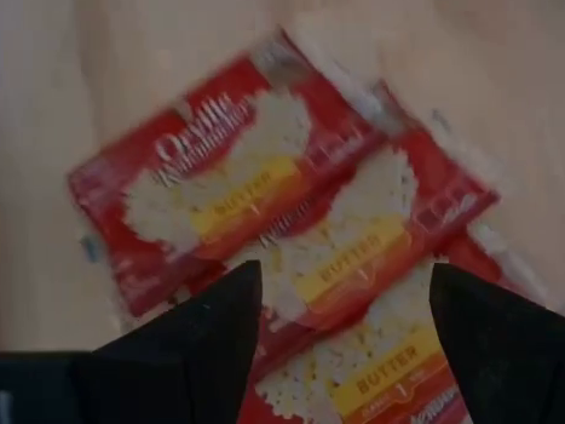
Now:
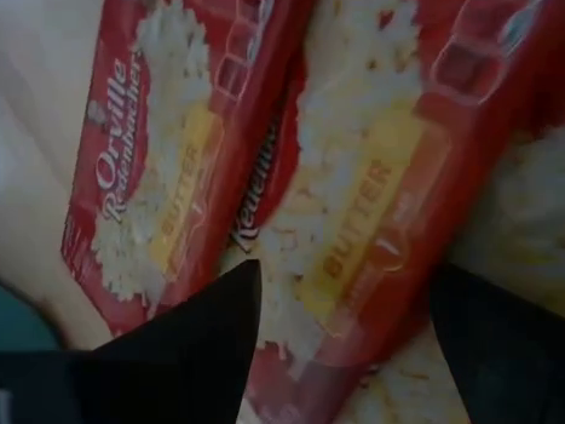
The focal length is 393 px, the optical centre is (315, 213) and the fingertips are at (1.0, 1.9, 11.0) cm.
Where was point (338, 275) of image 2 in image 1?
[328, 280]
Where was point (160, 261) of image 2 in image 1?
[201, 227]
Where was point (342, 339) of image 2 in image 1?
[318, 314]
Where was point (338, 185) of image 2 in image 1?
[345, 237]
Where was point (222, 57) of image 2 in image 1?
[316, 147]
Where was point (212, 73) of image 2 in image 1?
[306, 150]
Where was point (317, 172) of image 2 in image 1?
[336, 226]
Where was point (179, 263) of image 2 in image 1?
[223, 233]
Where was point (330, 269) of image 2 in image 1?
[324, 276]
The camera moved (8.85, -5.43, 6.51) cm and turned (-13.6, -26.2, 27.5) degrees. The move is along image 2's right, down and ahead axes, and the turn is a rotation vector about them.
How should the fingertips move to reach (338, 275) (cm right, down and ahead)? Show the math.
In image 1: (328, 280)
Lens distortion: small
Corrected for the turn = (328, 280) rotated by (13.6, 26.2, -27.5) degrees = (528, 128)
Shift in x = 528 - 338 = 190 px
Pixels from centre = 528 - 315 = 213 px
Depth = (focal length * move right - pixels from centre * move ahead) / shift = (393 * 8.85 - 213 * 6.51) / 190 = (3478.05 - 1386.63) / 190 = 2091.42 / 190 = 11.0 cm
Right of the camera = (x - centre x) * depth / focal length = (338 - 315) * 11.0 / 393 = 0.6 cm
Down from the camera = (y - centre y) * depth / focal length = (275 - 213) * 11.0 / 393 = 1.7 cm
From the fingertips = (right, down, depth) - fingertips = (0.6, 1.7, 11.0) - (1.0, 1.9, 11.0) = (-0.4, -0.2, 0.0) cm
Would closing now pinch that exact spot? yes
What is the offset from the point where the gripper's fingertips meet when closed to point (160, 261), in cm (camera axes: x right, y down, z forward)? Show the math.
In image 1: (201, 227)
Lens distortion: small
Corrected for the turn = (201, 227) rotated by (13.6, 26.2, -27.5) degrees = (375, 143)
Shift in x = 375 - 160 = 215 px
Pixels from centre = 375 - 315 = 60 px
Depth = (focal length * move right - pixels from centre * move ahead) / shift = (393 * 8.85 - 60 * 6.51) / 215 = (3478.05 - 390.6) / 215 = 3087.45 / 215 = 14.4 cm
Right of the camera = (x - centre x) * depth / focal length = (160 - 315) * 14.4 / 393 = -5.7 cm
Down from the camera = (y - centre y) * depth / focal length = (261 - 213) * 14.4 / 393 = 1.8 cm
From the fingertips = (right, down, depth) - fingertips = (-5.7, 1.8, 14.4) - (1.0, 1.9, 11.0) = (-6.7, -0.1, 3.4) cm
Would closing now pinch that exact spot? no
